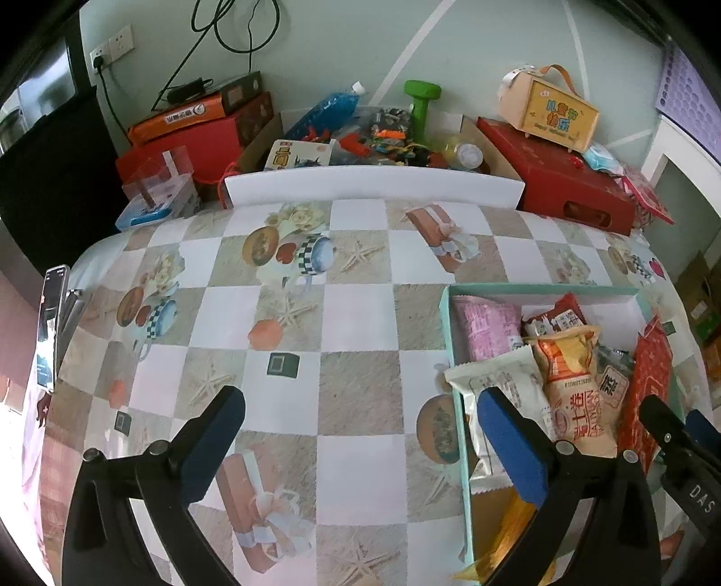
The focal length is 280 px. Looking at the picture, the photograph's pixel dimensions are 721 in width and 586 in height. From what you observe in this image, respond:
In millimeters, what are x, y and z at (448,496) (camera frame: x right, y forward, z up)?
(61, 151, -127)

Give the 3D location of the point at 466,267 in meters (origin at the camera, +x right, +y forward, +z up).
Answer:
(0.105, 0.257, 0.042)

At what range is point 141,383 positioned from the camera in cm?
18.9

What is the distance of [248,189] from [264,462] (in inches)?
12.29

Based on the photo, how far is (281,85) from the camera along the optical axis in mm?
421

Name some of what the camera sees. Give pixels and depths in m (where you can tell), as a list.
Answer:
- box (541,289): 0.214 m
- phone (52,329)
- white packet (500,383)
- green dumbbell (422,104): 0.421 m
- orange packet (572,383): 0.134 m
- pink packet (487,325): 0.186 m

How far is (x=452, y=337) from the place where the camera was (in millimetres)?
188

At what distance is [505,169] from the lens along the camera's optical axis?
0.343 meters

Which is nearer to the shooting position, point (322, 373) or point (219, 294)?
point (322, 373)

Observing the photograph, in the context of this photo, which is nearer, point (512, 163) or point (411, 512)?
point (411, 512)

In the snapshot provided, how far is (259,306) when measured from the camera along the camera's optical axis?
0.773ft

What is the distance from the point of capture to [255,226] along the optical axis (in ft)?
0.932

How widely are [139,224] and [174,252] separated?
0.556 ft

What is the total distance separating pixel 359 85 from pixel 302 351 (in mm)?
464

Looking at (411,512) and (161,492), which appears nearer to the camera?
(161,492)

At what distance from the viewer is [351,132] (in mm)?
434

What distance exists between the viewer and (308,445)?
174mm

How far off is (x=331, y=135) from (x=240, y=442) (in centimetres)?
49.5
